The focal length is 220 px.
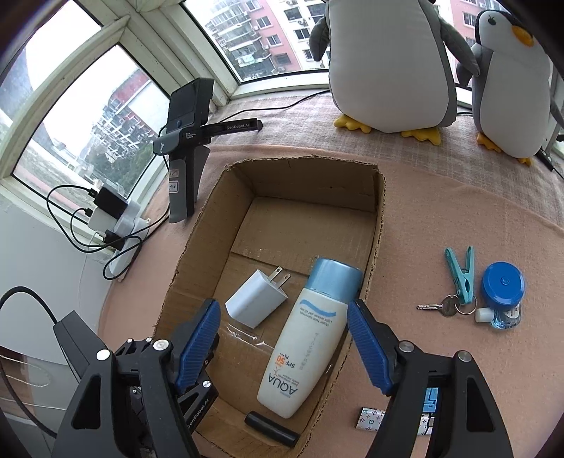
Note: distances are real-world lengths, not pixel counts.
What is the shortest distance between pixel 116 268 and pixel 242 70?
507 millimetres

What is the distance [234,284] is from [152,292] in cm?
16.5

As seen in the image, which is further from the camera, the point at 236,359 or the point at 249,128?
the point at 249,128

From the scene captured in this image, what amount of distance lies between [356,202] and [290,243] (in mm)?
78

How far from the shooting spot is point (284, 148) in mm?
292

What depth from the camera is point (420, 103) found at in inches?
6.87

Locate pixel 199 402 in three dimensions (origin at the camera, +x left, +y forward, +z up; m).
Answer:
(0.065, 0.127, -0.123)

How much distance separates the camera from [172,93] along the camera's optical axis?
0.847 feet

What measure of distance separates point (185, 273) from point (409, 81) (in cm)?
31.7

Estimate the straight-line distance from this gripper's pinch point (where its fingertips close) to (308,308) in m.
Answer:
0.040

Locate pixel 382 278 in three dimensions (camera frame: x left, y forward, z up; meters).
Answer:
(-0.090, 0.181, -0.031)

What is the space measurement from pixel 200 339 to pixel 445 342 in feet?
0.621

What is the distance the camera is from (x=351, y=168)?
168 millimetres

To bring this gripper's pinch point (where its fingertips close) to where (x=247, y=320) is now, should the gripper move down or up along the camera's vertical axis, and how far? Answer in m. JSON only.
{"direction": "down", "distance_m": 0.033}

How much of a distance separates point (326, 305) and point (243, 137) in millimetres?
322

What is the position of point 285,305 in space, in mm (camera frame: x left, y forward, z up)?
(-2, 203, -59)

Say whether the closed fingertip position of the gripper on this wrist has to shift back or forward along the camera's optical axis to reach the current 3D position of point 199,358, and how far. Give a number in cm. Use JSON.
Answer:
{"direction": "back", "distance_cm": 5.4}

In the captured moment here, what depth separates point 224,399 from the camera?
184 mm

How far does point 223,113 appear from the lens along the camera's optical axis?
428mm

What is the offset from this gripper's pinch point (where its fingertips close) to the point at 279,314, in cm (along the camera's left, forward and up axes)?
(0.4, 7.2, -3.1)

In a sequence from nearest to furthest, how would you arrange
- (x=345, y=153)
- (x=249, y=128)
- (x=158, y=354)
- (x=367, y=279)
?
(x=158, y=354)
(x=367, y=279)
(x=345, y=153)
(x=249, y=128)

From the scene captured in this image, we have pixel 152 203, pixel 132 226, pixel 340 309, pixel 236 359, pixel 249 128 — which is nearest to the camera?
pixel 340 309

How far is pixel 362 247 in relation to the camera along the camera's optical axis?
0.194m

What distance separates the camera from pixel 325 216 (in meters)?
0.221

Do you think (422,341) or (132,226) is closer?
(422,341)

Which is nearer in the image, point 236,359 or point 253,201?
point 236,359

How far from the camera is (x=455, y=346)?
12.9cm
